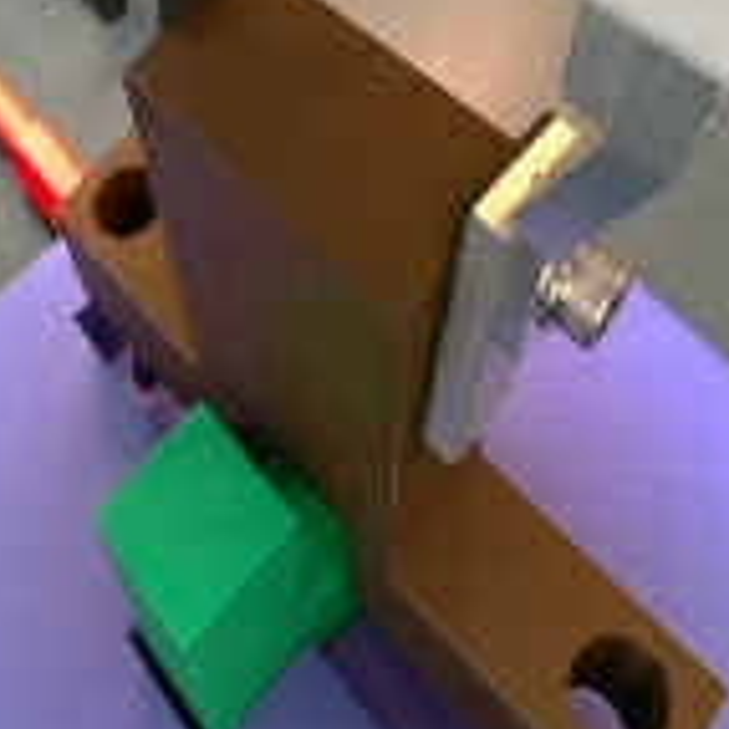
[request] Let me know the depth of pixel [379, 226].
Options: 2.5cm | 7.4cm | 4.3cm | 12.8cm
[reply] 12.8cm
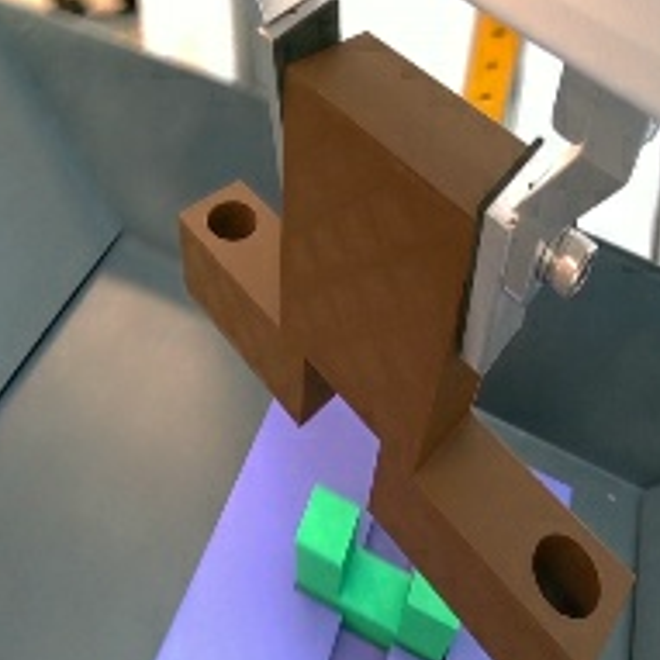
[request] Let me know the depth of pixel [257, 426].
Options: 71.5cm | 31.0cm | 47.0cm | 20.4cm
[reply] 47.0cm
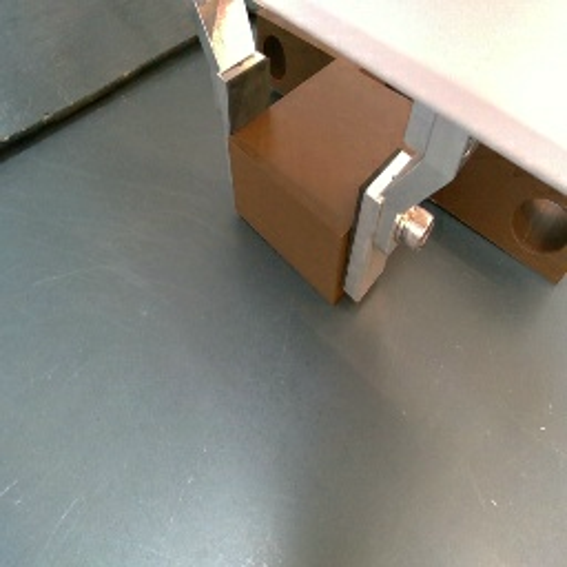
[request] Let me know the depth of pixel [530, 433].
Options: 11.1cm | 6.1cm
[reply] 11.1cm
